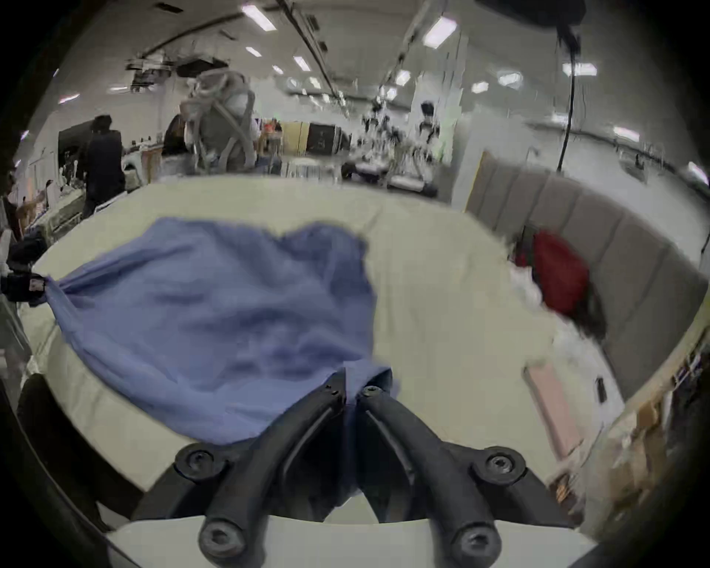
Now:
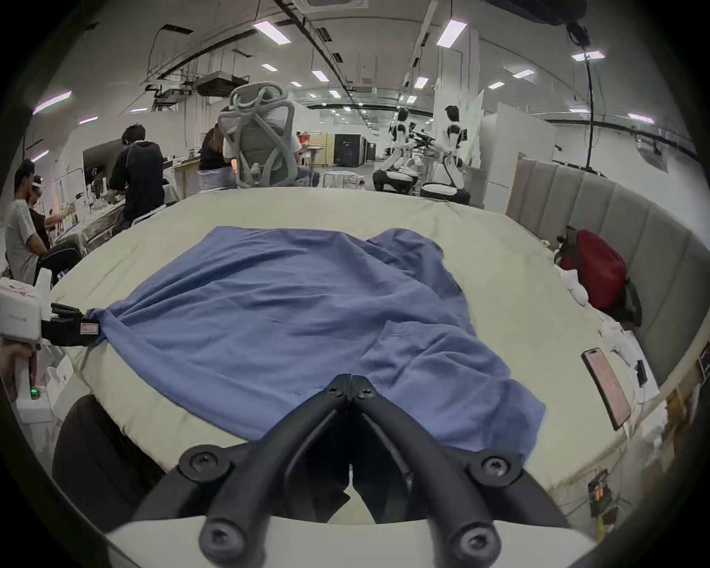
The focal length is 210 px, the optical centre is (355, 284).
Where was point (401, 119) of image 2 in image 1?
[374, 112]
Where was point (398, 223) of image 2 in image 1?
[335, 218]
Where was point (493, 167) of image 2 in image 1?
[463, 164]
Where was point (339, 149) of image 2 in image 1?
[313, 138]
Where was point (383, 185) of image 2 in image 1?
[351, 175]
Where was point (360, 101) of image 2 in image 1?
[340, 91]
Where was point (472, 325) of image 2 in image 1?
[373, 330]
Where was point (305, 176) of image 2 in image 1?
[264, 165]
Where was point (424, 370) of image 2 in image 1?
[276, 381]
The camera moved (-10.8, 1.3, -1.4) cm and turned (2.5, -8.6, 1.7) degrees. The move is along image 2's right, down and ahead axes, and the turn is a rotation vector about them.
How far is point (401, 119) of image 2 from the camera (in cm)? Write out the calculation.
Match in image 1: (374, 112)
Lens distortion: too large to triangulate
Estimated depth ≈ 282.8 cm
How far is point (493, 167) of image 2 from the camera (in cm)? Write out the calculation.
Match in image 1: (463, 164)
Lens distortion: too large to triangulate
Estimated depth ≈ 220.3 cm
